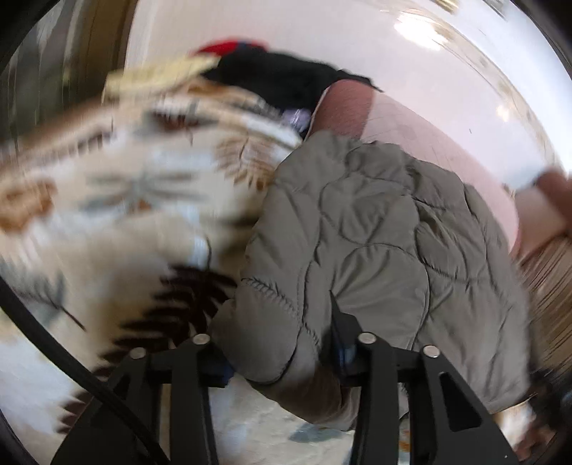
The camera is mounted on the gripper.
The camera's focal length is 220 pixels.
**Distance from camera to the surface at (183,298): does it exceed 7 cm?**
Yes

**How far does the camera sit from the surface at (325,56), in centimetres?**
About 49.8 cm

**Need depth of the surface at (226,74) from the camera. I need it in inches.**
About 17.1 in

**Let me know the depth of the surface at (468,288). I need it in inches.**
About 5.0 in

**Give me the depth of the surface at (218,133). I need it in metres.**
About 0.334 m

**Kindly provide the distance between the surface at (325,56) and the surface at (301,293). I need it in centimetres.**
About 72.4 cm

